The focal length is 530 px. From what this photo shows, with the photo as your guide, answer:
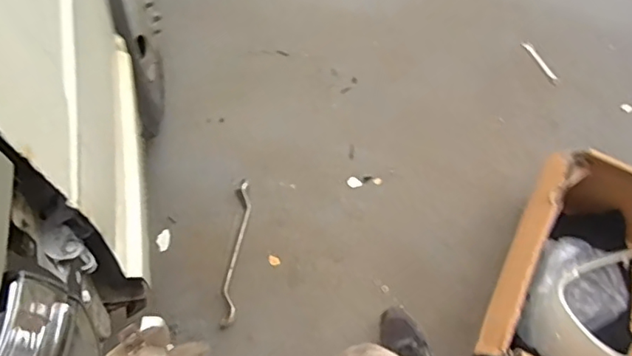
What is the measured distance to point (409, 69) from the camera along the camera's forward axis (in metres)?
1.698

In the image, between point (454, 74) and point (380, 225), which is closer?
point (380, 225)

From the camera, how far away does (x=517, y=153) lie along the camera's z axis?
1.690 metres

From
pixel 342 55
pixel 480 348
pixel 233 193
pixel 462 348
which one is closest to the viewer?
pixel 480 348

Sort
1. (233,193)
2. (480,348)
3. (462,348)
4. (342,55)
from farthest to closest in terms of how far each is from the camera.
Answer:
(342,55), (233,193), (462,348), (480,348)

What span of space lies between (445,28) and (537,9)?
346 mm

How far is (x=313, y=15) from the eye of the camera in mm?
1754

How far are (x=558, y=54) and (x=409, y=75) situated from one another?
0.520 metres

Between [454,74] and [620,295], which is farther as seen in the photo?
[454,74]

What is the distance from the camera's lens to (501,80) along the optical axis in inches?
67.86

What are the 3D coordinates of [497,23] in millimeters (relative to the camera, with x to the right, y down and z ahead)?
(602, -511, 1769)

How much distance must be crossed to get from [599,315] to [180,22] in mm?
1496

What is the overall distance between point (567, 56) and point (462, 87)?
393 millimetres

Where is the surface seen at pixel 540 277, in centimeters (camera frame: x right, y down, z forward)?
(52.2, 23.1, 124.7)

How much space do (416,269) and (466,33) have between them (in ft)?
2.657

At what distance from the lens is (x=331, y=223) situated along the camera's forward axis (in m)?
1.475

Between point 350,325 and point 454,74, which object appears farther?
point 454,74

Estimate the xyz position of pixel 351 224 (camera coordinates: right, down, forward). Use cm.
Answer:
(9.7, 12.7, 147.5)

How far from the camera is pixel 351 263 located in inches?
56.35

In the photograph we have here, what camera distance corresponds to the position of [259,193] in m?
1.484

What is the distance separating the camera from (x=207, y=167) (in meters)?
1.502

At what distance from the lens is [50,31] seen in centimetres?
51.5

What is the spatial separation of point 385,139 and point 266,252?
1.595 ft
